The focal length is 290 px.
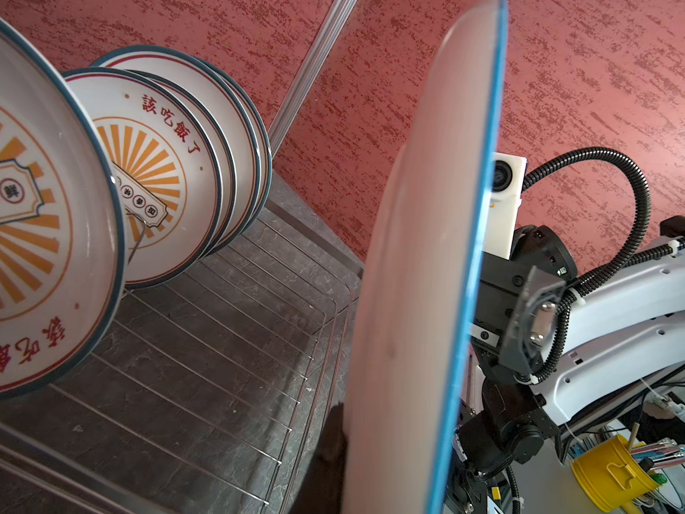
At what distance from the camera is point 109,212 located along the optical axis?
159 mm

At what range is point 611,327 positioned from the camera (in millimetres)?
294

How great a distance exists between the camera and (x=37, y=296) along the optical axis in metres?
0.18

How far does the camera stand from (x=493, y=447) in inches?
13.69

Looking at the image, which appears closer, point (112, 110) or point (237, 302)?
point (112, 110)

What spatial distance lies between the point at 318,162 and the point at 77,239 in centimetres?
69.3

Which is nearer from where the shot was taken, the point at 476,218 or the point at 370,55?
the point at 476,218

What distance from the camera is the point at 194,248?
0.945 ft

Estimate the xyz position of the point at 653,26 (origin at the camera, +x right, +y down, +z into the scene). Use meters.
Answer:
(0.559, -0.388, 0.478)

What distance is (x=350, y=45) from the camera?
725 millimetres

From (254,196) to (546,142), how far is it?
0.60 meters

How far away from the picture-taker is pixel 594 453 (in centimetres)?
58.7

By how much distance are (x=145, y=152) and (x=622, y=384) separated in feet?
1.83

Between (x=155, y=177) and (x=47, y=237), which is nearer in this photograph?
(x=47, y=237)

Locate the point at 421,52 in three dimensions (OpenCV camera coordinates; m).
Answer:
(0.184, -0.442, 0.655)

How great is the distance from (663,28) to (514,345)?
2.229 ft

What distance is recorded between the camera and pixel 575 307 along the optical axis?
0.953ft

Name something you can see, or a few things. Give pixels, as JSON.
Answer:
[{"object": "silver wire rack", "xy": [244, 333]}]
